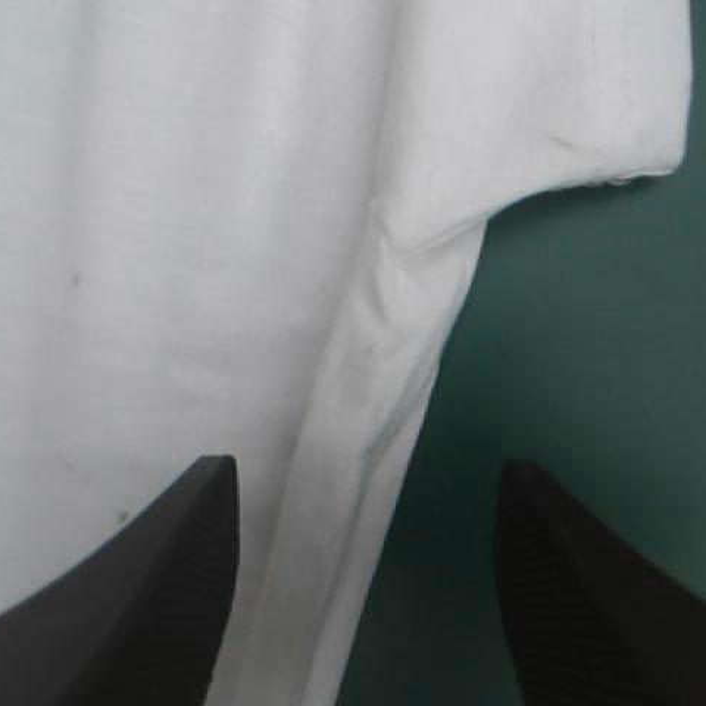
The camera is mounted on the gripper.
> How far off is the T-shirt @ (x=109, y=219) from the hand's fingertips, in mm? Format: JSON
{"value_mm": 104}
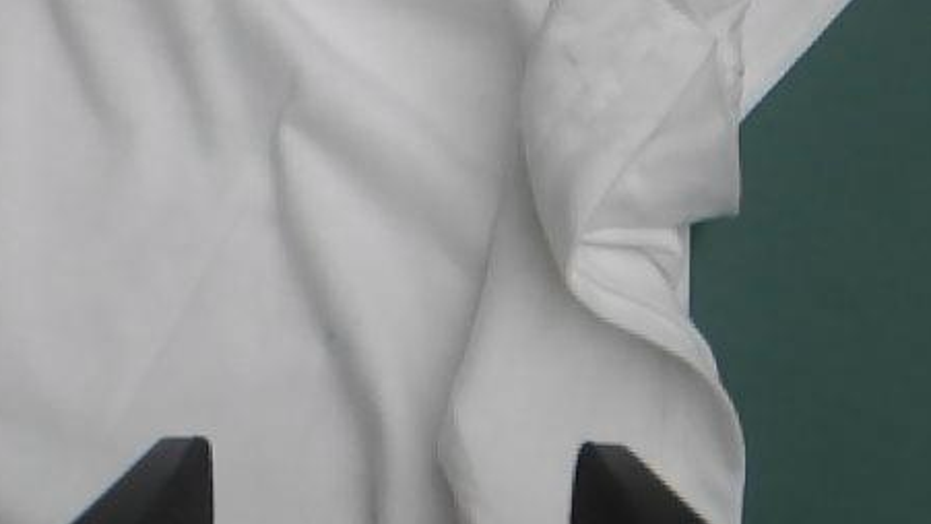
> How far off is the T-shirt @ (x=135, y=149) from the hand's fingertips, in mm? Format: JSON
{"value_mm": 202}
